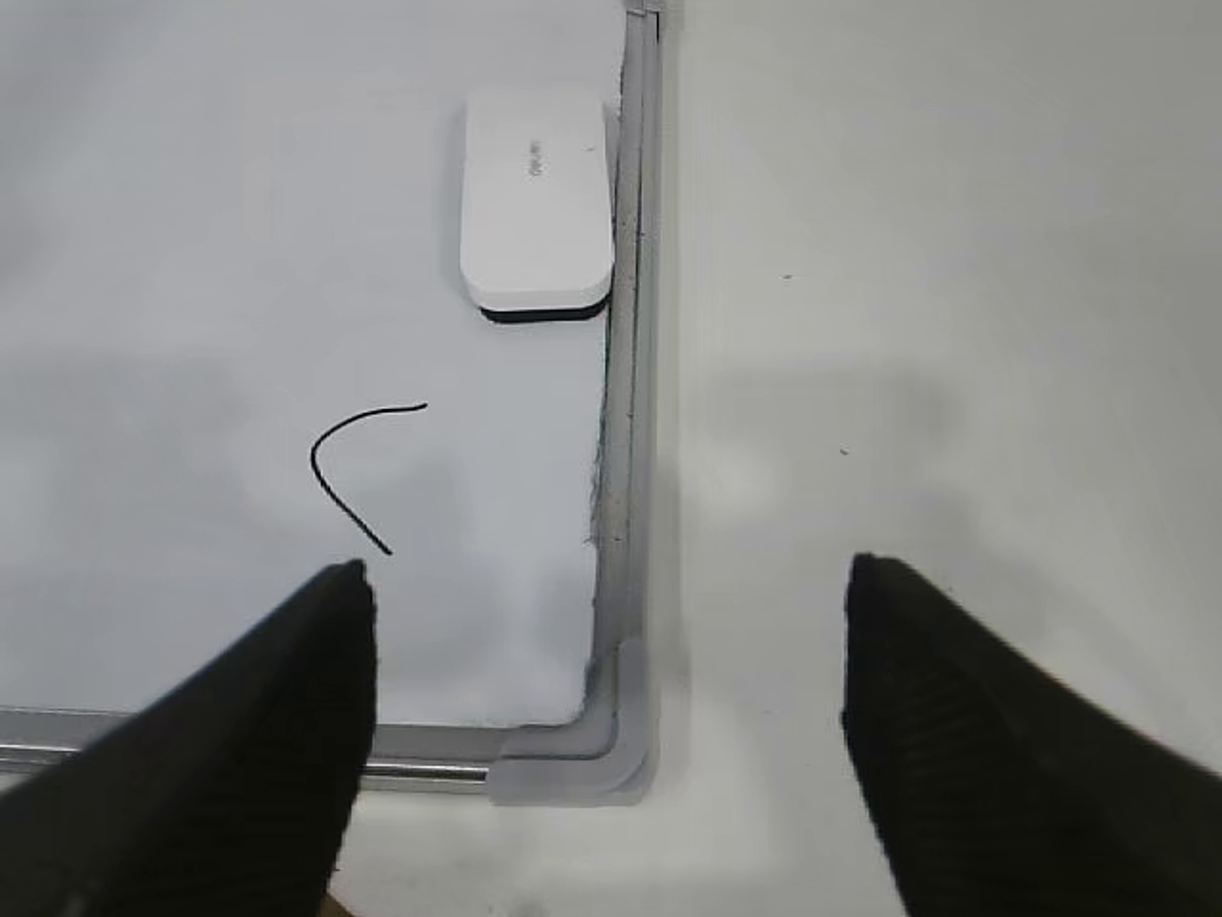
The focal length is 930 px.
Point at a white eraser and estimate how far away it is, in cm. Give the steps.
Location: (537, 258)
Edges: (463, 203), (610, 203)
Size in pixels = 610 - 463 = 147 px
True size ≈ 6.1 cm
Distance = focal length × true size / size in pixels = 930 × 6.1 / 147 = 38.6 cm
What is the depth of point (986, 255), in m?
0.424
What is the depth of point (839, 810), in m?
0.291
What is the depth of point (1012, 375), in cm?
38.5
